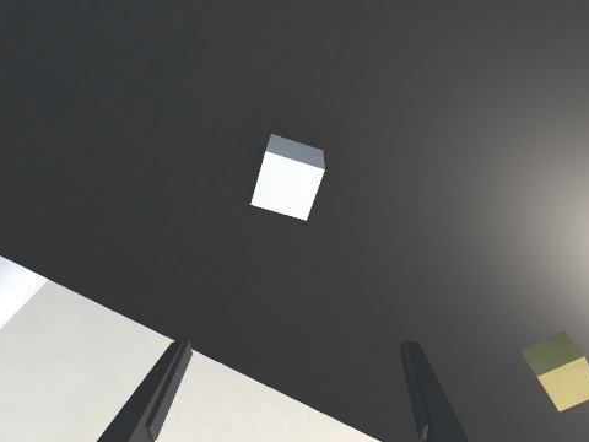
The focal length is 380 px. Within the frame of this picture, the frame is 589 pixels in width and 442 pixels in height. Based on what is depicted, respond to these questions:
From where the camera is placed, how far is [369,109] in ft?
0.681

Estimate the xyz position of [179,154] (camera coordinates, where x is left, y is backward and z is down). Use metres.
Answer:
(0.065, -0.225, -0.039)

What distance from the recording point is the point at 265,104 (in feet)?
0.687

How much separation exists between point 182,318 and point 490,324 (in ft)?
0.774

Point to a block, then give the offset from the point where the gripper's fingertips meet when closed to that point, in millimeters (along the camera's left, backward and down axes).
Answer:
(288, 177), offset (3, -75, -63)

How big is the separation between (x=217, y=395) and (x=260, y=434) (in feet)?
0.344

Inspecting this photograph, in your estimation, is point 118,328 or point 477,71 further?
point 118,328

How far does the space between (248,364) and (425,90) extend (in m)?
0.242

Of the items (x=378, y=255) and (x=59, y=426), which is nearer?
(x=378, y=255)

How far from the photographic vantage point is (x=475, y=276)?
0.260m

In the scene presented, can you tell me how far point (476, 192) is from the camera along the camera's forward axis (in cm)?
22.8

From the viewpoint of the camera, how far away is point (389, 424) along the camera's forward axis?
1.130 feet

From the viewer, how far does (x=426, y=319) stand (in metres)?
0.281

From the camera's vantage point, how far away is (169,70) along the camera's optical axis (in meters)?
0.203

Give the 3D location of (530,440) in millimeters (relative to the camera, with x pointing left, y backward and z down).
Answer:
(-236, -354, 218)

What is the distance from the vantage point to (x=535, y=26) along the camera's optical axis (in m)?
0.183

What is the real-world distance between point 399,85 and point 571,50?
92 mm

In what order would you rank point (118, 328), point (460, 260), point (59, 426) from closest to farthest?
point (460, 260) < point (59, 426) < point (118, 328)
